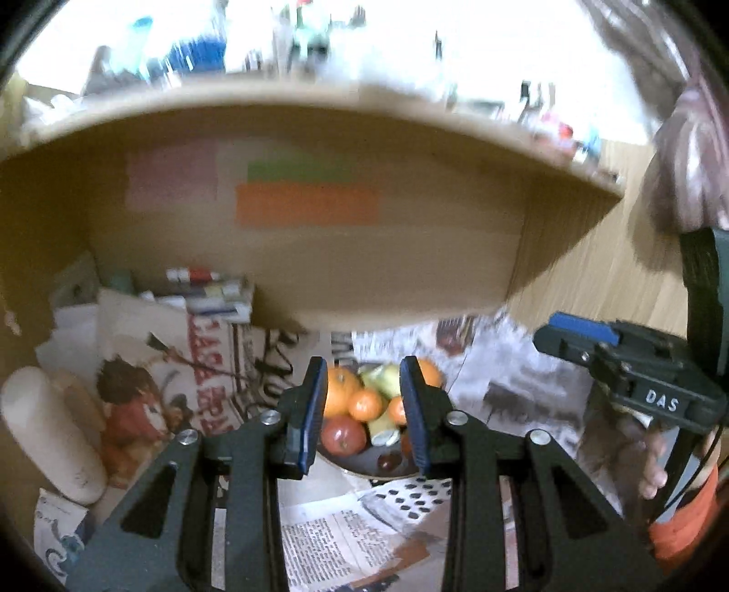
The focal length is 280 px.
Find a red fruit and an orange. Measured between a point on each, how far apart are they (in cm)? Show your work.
Red fruit: pixel (342, 434), depth ≈ 25.4 cm
Orange: pixel (365, 405), depth ≈ 27.3 cm
Difference across the image ≈ 3.3 cm
Depth difference = 27.3 - 25.4 = 1.9 cm
Total distance = √(difference across the image² + depth difference²) = √(3.3² + 1.9²) = 3.8 cm
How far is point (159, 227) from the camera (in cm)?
30.9
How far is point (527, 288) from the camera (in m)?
0.498
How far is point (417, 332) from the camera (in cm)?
51.3
